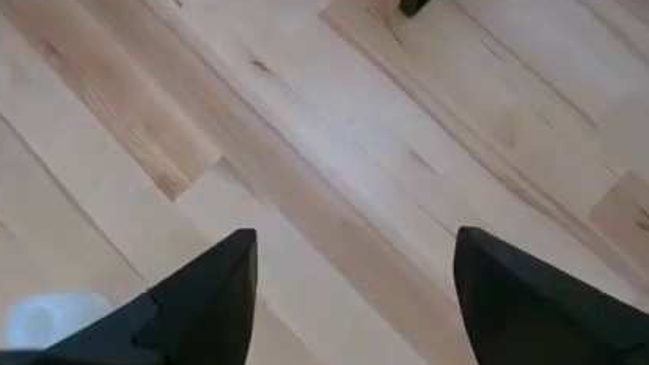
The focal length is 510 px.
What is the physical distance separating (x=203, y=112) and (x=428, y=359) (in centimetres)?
20.6

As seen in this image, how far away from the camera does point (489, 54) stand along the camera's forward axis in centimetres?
34.2

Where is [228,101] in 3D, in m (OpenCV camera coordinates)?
(-0.063, -0.053, 0.335)

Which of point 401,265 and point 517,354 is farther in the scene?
point 401,265

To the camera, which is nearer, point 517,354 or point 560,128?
point 517,354

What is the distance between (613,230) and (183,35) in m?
0.30

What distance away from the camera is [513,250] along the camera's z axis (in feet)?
0.31

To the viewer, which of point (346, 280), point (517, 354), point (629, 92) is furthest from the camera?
point (629, 92)

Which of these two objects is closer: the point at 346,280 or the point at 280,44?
the point at 346,280

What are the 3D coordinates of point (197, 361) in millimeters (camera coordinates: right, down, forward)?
(-17, 24, 69)

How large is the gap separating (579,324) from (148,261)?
0.29 m

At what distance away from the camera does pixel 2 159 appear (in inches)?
12.84

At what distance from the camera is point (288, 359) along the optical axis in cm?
30.4

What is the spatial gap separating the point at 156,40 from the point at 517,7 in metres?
0.25

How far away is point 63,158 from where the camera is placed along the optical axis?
0.33 meters

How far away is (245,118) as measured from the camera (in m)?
0.33

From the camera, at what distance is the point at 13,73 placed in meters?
0.34

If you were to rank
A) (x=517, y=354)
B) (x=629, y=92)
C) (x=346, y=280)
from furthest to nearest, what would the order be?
(x=629, y=92)
(x=346, y=280)
(x=517, y=354)

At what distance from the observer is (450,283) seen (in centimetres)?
31.3

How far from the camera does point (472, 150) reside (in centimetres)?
32.9

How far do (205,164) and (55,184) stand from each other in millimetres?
97

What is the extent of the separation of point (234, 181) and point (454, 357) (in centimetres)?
16.9

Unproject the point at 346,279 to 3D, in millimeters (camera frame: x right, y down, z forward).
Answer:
(13, 58, 313)
